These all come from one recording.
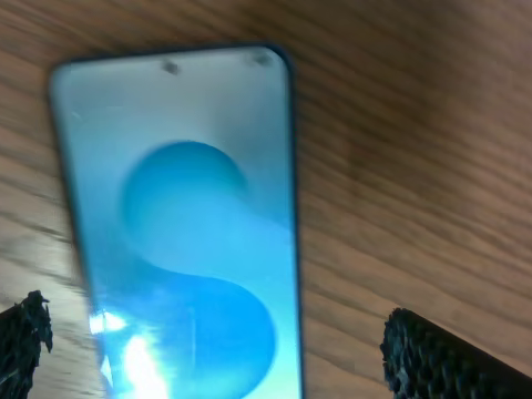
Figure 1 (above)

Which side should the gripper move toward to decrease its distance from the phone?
left

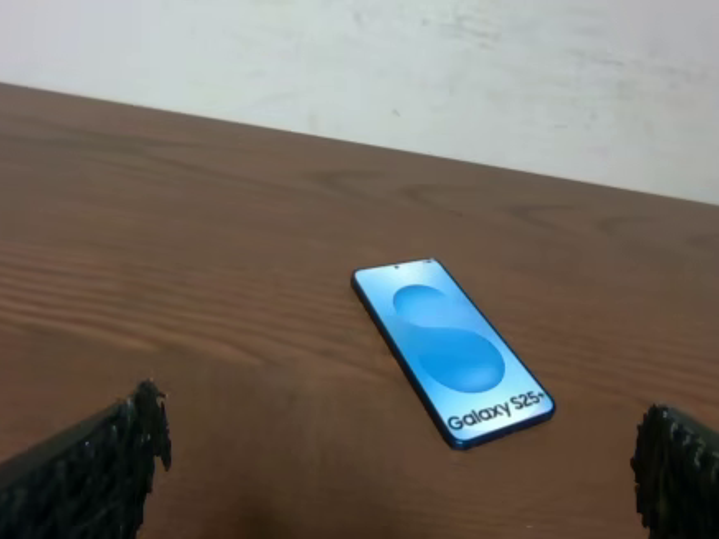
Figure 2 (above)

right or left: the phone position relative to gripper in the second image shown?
right

